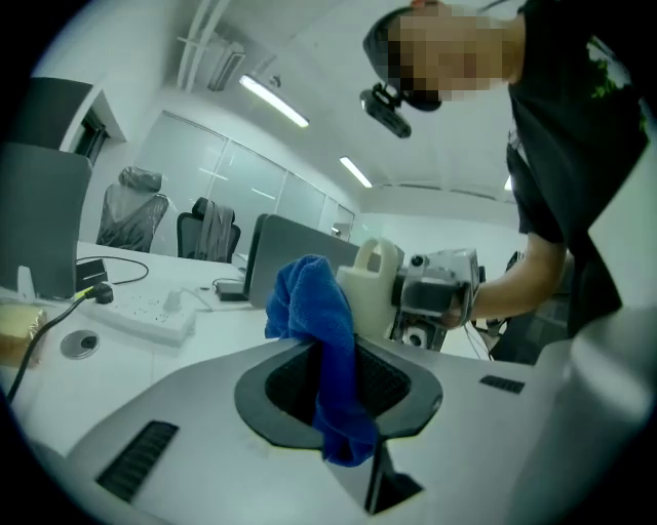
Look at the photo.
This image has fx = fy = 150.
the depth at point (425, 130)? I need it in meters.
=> About 1.94 m.
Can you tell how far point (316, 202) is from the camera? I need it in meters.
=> About 3.29 m.
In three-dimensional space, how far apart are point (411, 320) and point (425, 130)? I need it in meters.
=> About 3.26 m.
